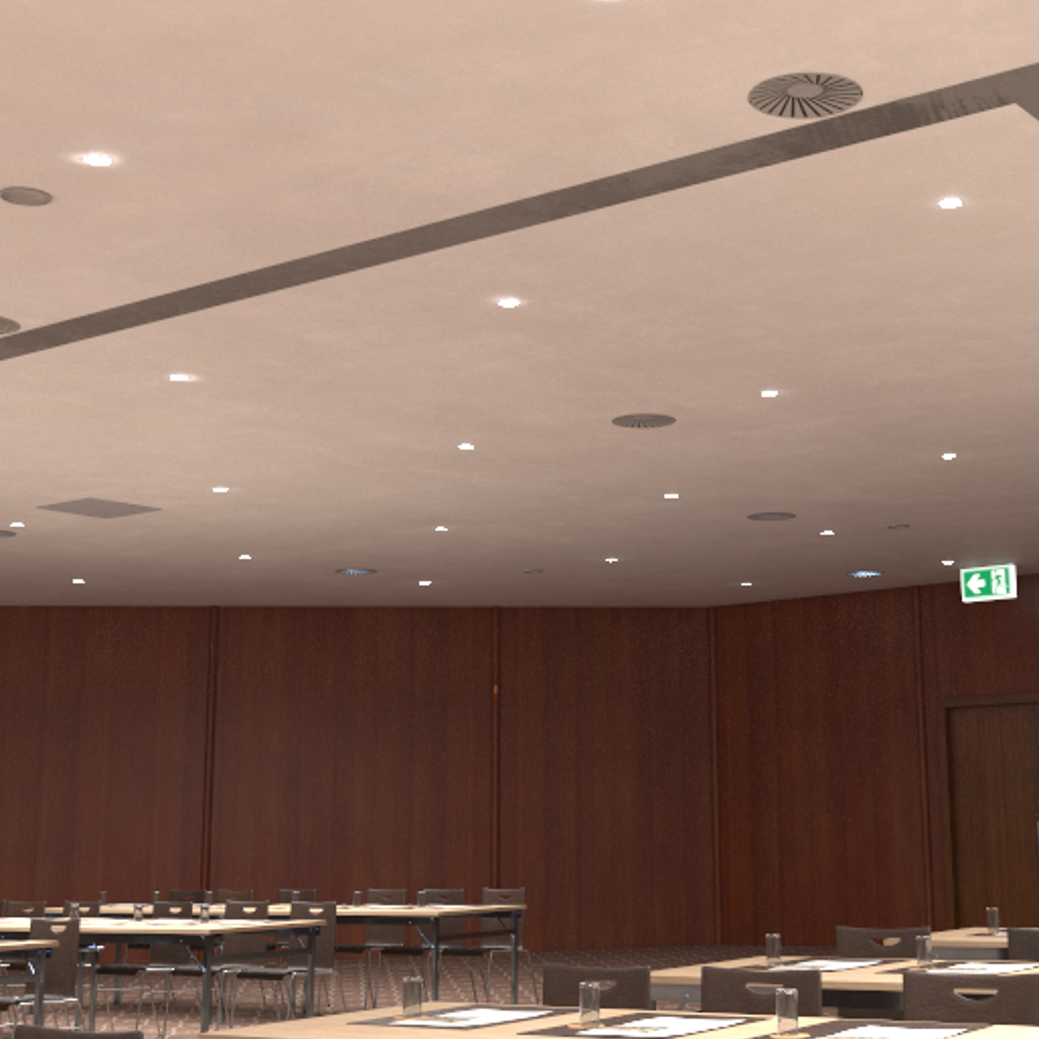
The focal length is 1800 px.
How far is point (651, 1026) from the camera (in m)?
4.848
